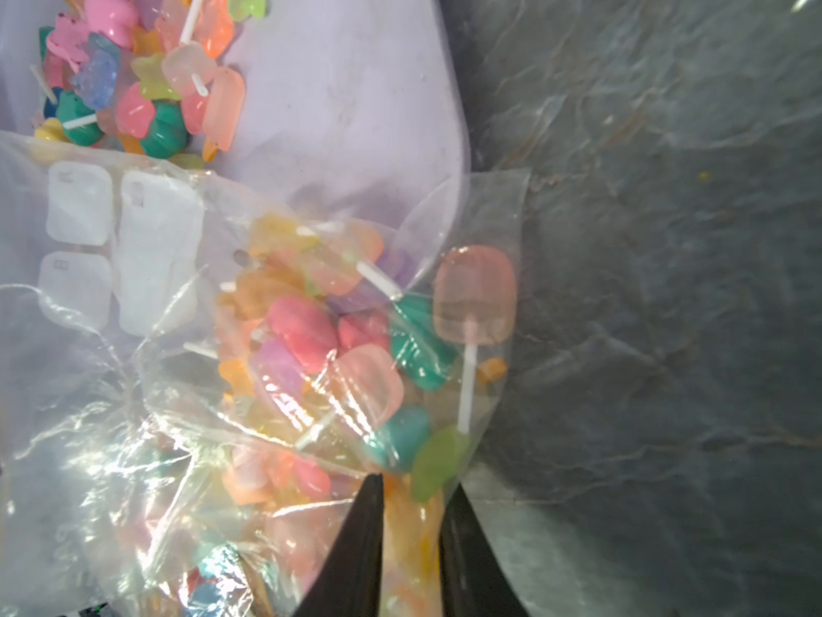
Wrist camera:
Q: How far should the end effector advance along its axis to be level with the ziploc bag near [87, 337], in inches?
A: About 1.6 in.
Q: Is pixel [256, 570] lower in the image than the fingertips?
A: Yes.
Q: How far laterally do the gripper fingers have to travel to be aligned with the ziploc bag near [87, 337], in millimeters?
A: Close to 115 mm to the left.
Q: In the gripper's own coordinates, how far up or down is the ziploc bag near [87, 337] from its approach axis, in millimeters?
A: The gripper should go 22 mm up.
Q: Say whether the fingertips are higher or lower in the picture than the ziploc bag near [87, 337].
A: In the picture, the fingertips appear lower than the ziploc bag near [87, 337].
